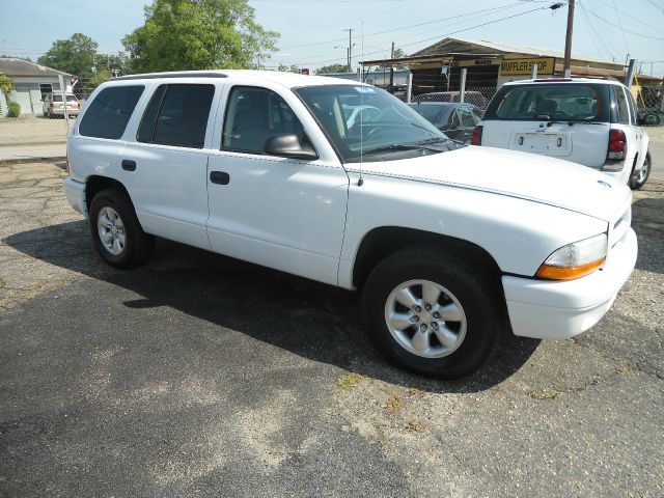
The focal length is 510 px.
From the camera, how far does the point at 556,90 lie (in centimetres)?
654

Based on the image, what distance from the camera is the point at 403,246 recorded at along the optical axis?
3.25 metres

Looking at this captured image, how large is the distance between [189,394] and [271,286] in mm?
1712

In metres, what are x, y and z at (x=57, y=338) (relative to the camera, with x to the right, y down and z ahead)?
(-2.00, 0.65, 3.69)

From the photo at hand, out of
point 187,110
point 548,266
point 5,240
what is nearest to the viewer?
point 548,266

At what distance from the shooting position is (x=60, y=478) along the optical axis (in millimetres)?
2357

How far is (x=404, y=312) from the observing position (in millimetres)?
3143

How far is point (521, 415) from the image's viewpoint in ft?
9.14

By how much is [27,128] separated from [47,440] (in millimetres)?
32698

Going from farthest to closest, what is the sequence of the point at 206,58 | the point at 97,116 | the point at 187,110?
the point at 206,58 → the point at 97,116 → the point at 187,110

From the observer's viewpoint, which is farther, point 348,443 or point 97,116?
point 97,116

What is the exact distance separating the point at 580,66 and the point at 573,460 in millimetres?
37377

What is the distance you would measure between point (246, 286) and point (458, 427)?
2475 millimetres

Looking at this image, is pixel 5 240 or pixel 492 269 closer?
pixel 492 269

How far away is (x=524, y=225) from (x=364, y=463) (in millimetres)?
1426

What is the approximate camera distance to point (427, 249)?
2.98 meters

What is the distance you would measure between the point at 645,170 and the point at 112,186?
8715 mm

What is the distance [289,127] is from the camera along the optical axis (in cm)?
354

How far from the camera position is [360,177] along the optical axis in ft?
10.3

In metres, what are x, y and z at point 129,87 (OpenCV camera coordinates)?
(-1.89, -1.50, 4.73)

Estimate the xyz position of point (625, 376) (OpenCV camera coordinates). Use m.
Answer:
(1.83, 0.79, 3.16)

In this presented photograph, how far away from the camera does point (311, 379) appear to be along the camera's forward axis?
313 centimetres
